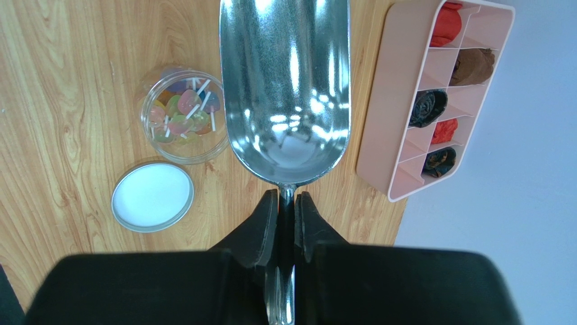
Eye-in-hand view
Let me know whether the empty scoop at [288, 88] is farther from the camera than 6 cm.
Yes

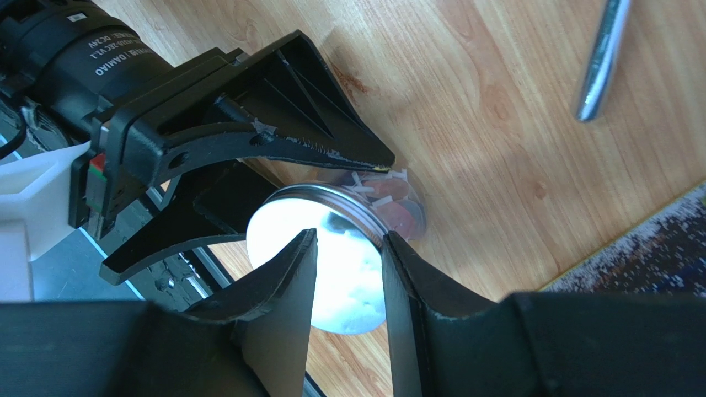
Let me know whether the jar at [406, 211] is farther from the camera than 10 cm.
Yes

